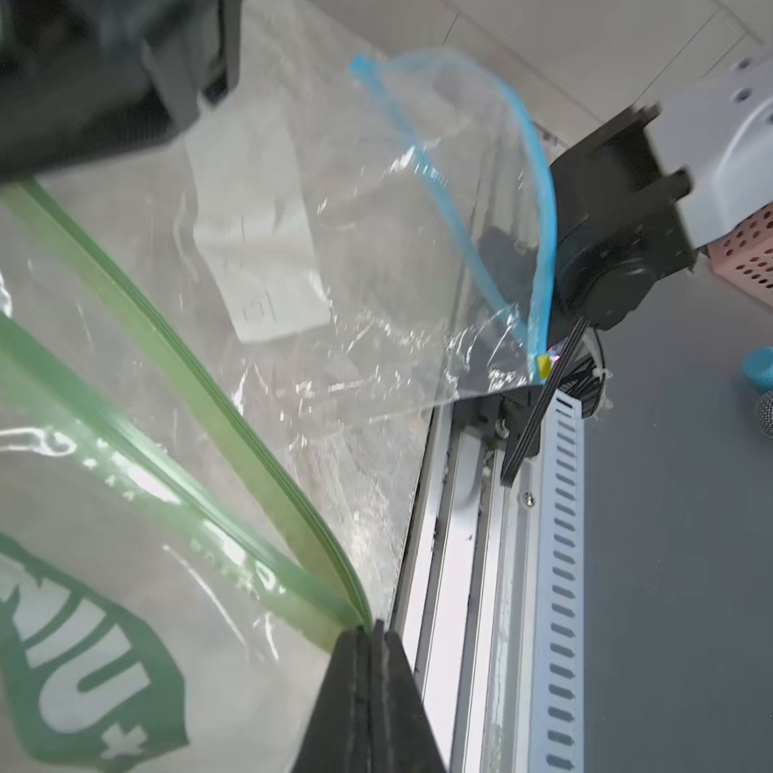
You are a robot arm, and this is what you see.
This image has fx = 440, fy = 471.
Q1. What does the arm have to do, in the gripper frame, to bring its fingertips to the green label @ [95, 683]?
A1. It's 11.3 cm left, 8.9 cm down and 4.7 cm forward.

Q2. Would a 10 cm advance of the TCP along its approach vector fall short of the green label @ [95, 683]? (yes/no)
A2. no

